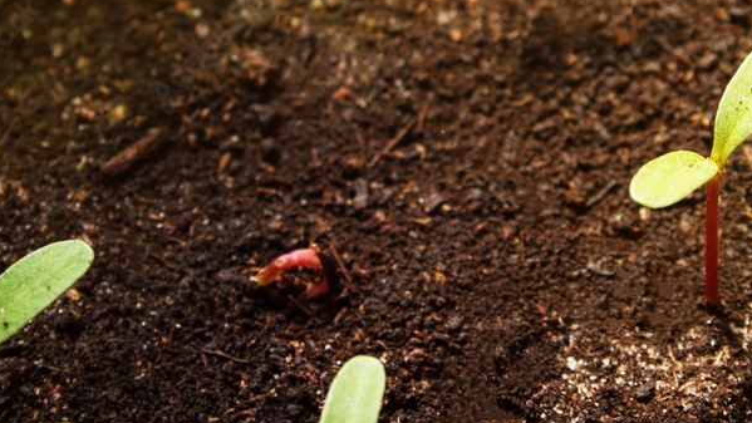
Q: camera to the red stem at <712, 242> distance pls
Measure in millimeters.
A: 119
